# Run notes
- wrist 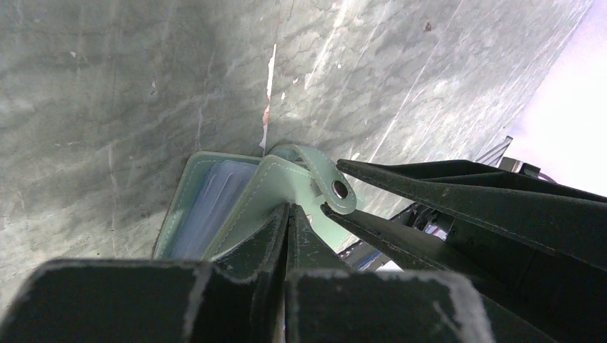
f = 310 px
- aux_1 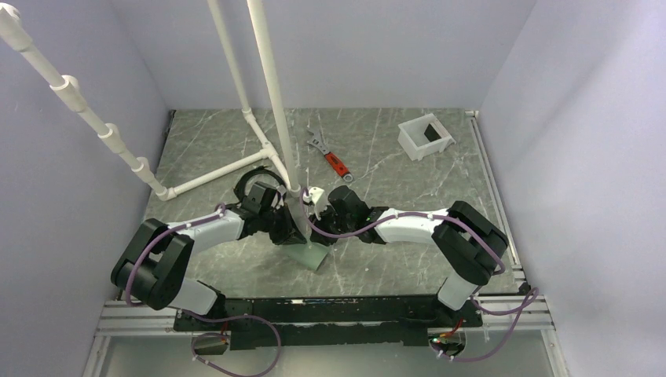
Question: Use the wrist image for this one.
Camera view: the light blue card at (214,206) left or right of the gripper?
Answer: left

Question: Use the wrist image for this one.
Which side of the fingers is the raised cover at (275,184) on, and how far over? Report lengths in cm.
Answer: 0.5 centimetres to the left

